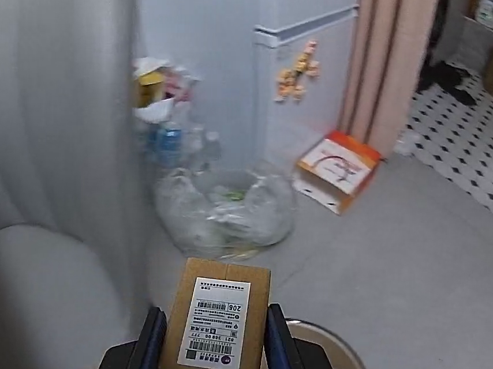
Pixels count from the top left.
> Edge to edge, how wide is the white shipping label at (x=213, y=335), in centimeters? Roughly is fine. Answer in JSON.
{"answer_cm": 2}
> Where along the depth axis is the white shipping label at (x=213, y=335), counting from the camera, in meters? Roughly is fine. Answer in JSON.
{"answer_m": 0.11}
